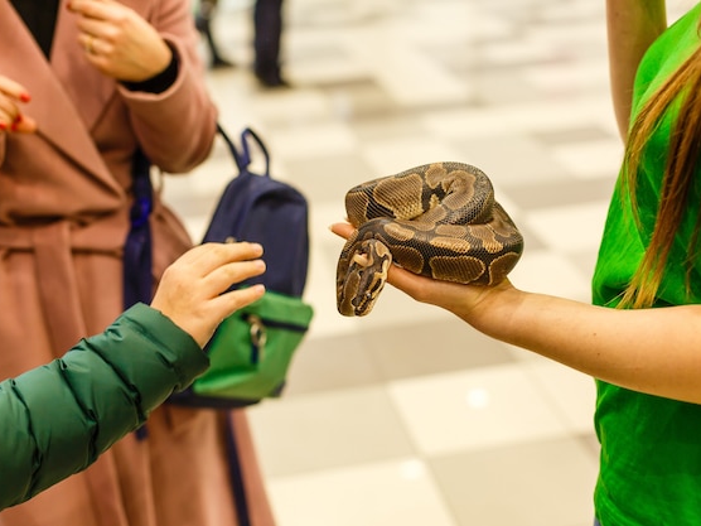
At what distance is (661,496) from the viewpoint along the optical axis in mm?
1067

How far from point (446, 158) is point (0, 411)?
3703 mm

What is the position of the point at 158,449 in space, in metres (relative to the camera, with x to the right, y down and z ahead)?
(-0.37, 0.36, 1.70)

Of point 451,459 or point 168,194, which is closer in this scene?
point 451,459

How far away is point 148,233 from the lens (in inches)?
64.4

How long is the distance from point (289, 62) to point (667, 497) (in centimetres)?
586

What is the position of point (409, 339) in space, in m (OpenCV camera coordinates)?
(0.22, 0.28, 3.22)

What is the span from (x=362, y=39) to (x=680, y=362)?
655 centimetres

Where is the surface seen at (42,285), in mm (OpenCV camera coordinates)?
(-539, 40, 1536)

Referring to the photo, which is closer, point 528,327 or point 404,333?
point 528,327

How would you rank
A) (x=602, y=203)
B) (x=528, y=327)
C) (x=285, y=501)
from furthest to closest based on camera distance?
1. (x=602, y=203)
2. (x=285, y=501)
3. (x=528, y=327)

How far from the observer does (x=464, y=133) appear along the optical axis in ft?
16.2

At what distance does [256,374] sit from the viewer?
177 cm

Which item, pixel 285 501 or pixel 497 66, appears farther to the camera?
pixel 497 66

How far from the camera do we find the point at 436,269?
117 centimetres

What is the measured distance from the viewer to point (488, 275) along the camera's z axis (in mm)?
1131

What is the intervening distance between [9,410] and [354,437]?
181cm

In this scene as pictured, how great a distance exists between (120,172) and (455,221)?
27.3 inches

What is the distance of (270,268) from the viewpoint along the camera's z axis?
1778 millimetres

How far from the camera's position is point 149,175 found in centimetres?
169

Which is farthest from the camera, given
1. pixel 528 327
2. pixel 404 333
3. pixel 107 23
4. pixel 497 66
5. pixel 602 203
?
pixel 497 66

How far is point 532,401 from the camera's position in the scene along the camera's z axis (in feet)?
9.34

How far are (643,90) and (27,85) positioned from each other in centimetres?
99
